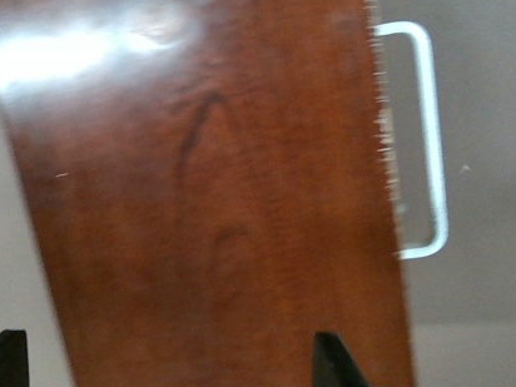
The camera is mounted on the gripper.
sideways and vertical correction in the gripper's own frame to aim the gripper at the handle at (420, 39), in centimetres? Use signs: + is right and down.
[21.8, -16.3]
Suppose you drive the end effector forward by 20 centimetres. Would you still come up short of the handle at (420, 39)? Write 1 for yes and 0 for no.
1
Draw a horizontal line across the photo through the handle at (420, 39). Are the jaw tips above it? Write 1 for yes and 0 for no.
0
